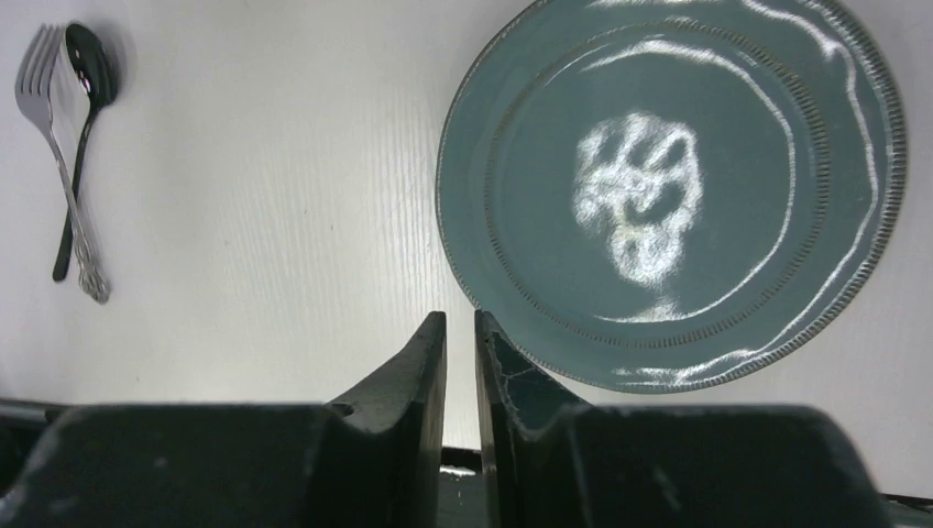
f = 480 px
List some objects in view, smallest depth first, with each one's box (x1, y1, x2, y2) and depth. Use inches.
green plate: [437, 0, 907, 393]; 10.2 in
black spoon: [53, 23, 118, 283]; 11.7 in
silver fork: [14, 24, 110, 304]; 12.4 in

